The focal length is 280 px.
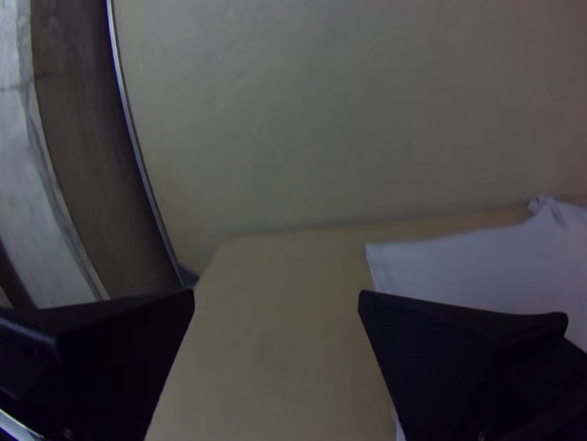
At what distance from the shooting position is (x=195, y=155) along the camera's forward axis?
55.1 cm

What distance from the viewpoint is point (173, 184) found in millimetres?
585

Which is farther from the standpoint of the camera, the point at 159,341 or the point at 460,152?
the point at 460,152

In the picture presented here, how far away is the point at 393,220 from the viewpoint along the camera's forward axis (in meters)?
0.570

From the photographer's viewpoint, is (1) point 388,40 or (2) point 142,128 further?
(2) point 142,128

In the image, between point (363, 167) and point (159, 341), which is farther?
point (363, 167)

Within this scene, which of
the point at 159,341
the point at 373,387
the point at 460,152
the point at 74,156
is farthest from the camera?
the point at 460,152

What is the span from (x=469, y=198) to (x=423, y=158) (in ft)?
0.477

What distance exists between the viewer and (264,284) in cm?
44.3

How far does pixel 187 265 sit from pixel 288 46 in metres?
0.556

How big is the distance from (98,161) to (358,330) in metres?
0.579

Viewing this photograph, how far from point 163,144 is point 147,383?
57.7cm

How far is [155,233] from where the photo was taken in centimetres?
66.4

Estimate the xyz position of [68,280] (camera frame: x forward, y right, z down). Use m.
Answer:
(0.485, -0.516, 0.138)

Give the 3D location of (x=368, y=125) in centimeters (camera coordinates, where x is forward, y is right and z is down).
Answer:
(49.9, 14.3, -17.9)

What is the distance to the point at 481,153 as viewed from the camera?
48.7 cm

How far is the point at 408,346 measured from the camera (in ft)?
0.234

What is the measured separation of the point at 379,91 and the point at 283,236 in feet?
1.137

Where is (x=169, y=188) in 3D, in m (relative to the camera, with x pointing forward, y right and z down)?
(0.588, -0.276, -0.073)

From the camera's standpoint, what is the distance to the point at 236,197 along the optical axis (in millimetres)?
584

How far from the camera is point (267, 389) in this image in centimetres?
26.8

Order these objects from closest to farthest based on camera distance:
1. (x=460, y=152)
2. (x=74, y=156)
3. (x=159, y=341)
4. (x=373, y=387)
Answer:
1. (x=159, y=341)
2. (x=373, y=387)
3. (x=74, y=156)
4. (x=460, y=152)

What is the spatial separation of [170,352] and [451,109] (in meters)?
0.584
